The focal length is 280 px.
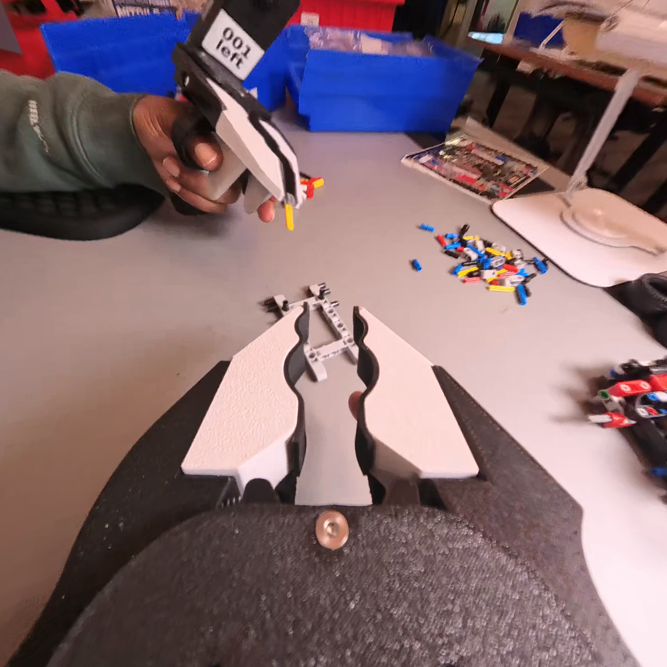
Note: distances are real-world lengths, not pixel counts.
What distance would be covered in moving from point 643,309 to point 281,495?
0.358 metres

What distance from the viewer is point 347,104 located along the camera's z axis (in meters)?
0.453

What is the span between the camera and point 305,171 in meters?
0.392

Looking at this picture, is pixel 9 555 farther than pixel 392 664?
Yes

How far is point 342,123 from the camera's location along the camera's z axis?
47.5cm

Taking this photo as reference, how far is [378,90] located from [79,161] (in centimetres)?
42.7

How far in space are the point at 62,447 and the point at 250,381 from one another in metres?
0.159

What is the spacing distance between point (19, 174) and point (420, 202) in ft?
1.344

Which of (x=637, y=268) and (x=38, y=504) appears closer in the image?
(x=38, y=504)

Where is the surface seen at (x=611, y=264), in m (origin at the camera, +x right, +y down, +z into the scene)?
(0.306, -0.076, 0.308)

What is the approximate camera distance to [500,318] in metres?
0.252

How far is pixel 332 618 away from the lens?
40mm

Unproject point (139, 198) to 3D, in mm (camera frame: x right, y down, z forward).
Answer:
(-200, -139, 289)

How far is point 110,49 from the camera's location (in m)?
0.414

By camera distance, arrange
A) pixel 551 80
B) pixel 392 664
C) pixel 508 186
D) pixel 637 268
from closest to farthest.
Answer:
pixel 392 664
pixel 637 268
pixel 508 186
pixel 551 80

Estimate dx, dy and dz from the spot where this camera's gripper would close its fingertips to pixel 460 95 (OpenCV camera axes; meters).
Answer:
(0.215, -0.390, 0.322)

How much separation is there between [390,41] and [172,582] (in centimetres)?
80.8

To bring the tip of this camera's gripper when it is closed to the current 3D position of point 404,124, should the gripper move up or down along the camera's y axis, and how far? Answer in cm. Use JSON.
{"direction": "up", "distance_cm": 35.8}

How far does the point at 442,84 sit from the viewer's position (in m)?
0.455

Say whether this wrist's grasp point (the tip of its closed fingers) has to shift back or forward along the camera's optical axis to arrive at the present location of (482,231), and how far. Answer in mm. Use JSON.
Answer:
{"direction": "forward", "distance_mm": 182}

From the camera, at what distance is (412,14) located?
269.3 centimetres

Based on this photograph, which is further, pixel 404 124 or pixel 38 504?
pixel 404 124

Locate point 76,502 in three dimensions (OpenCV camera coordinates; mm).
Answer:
(-134, 88, 146)

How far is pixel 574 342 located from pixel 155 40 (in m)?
0.745

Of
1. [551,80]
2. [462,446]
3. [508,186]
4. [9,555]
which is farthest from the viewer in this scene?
[551,80]

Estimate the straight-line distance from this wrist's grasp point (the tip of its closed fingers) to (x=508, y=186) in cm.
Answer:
42.0

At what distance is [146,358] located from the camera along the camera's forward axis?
199 mm
